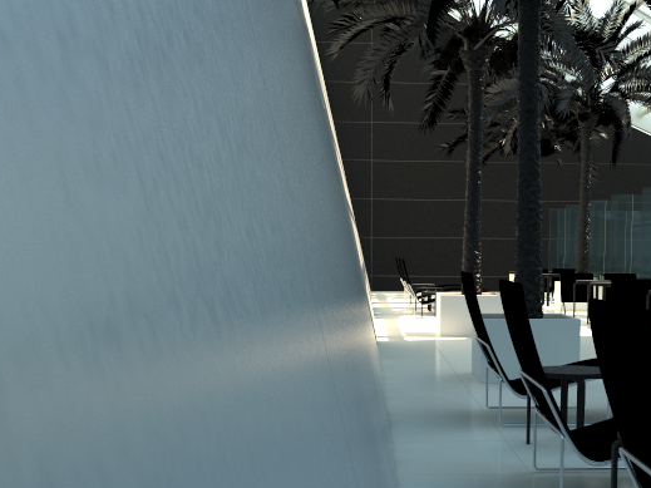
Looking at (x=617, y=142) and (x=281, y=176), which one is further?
(x=617, y=142)

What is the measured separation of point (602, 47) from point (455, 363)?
7261 millimetres

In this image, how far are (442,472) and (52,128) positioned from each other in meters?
6.13

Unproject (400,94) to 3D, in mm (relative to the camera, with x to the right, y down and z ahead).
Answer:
(2467, -4747, 36011)

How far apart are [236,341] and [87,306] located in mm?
404

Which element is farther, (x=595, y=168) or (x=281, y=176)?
(x=595, y=168)

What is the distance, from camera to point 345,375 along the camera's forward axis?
259cm

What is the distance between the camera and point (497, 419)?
840 centimetres

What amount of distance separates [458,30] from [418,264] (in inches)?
754

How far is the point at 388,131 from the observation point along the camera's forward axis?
3604 centimetres

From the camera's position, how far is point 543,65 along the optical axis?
23957mm

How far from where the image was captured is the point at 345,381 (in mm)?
2519

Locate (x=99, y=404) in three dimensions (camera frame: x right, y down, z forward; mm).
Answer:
(-85, 61, 419)

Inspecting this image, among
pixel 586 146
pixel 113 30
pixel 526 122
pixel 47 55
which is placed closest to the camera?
pixel 47 55

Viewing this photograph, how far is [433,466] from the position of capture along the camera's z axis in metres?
6.56

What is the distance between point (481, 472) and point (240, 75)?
521 cm

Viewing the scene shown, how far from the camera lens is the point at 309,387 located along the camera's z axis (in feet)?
4.69

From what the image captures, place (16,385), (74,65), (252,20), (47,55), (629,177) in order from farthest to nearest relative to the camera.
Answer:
(629,177)
(252,20)
(74,65)
(47,55)
(16,385)

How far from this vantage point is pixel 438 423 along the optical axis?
8.23 meters

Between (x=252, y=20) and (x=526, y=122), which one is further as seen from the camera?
(x=526, y=122)

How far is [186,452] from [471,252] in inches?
658

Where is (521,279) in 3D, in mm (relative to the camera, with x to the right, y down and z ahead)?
(2036, 359, 11304)

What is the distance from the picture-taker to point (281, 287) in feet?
4.46
